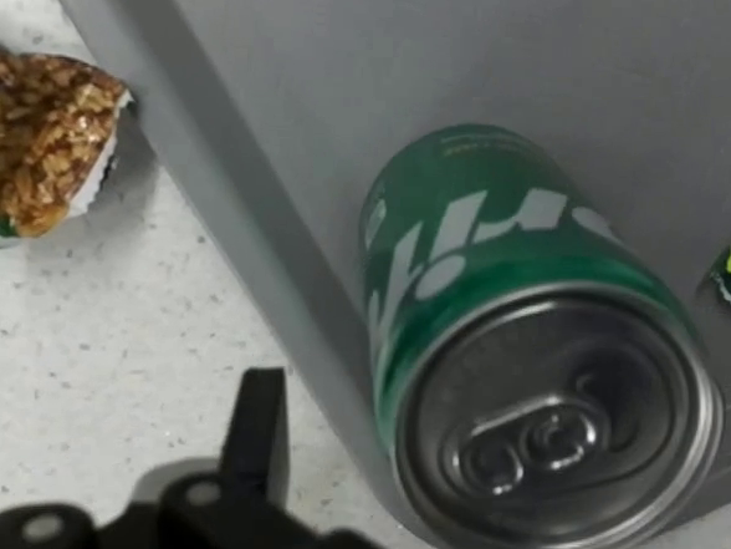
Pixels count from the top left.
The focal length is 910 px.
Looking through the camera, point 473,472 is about 15 cm away.
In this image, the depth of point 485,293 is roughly 14 cm.
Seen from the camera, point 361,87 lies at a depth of 23 cm.
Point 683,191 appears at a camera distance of 24 cm.
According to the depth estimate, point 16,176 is 21 cm from the camera.
